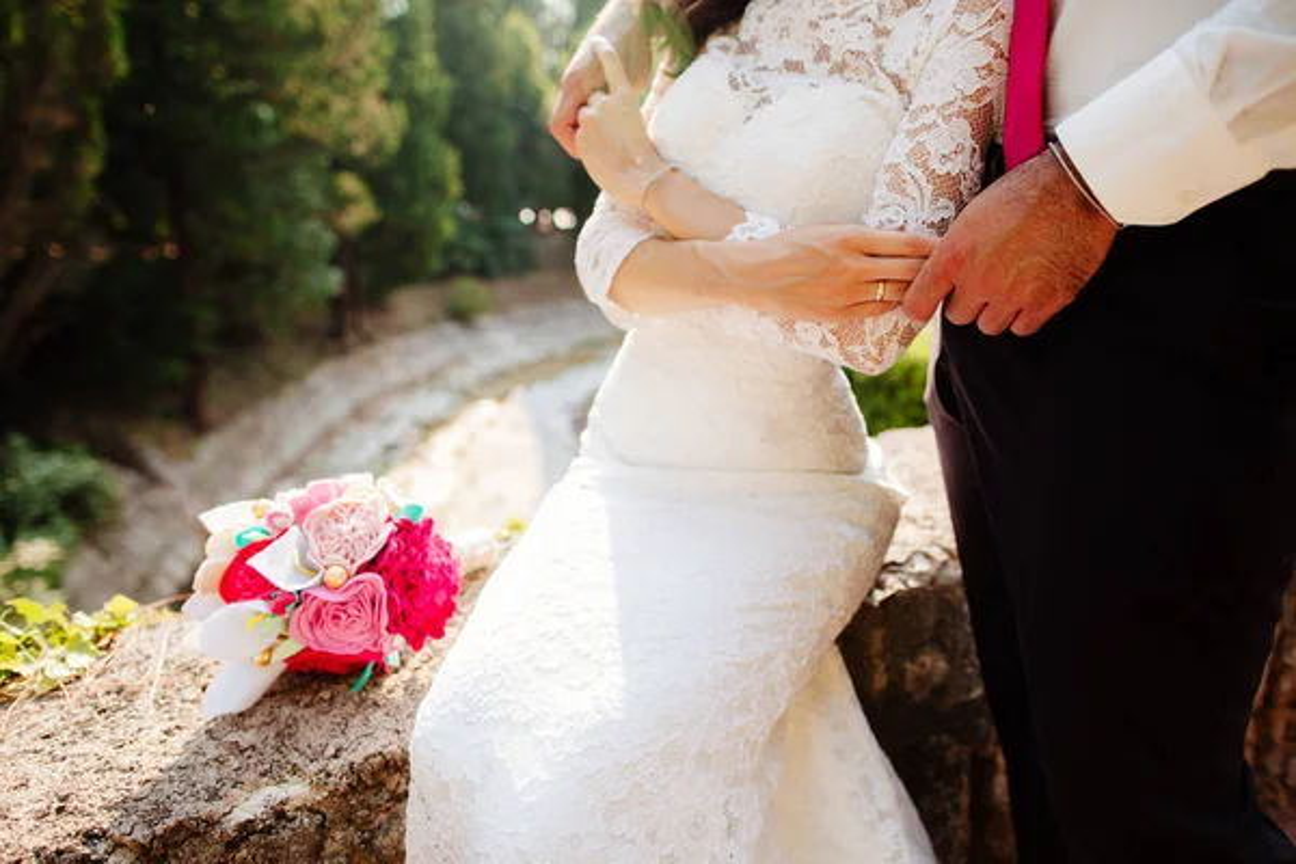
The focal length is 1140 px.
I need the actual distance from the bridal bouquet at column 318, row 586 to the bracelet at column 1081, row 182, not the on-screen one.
about 65.2 cm

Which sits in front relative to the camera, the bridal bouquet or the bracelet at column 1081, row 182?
the bracelet

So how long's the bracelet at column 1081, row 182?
about 6.8 cm

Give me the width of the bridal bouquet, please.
about 22.2 cm

